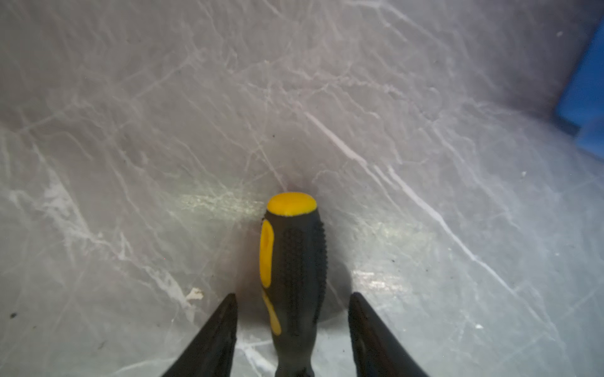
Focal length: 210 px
How far does the camera sit from point <503, 209>, in metres? Approximately 0.095 m
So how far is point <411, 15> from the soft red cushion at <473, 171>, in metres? This image doesn't seem to have a soft red cushion in it.
Okay, point <360, 166> versus the screwdriver: which one's closer to the camera? The screwdriver
Taking depth into account, what's the distance between point <512, 288> and point <68, 135>, in metres? Approximately 0.209 m
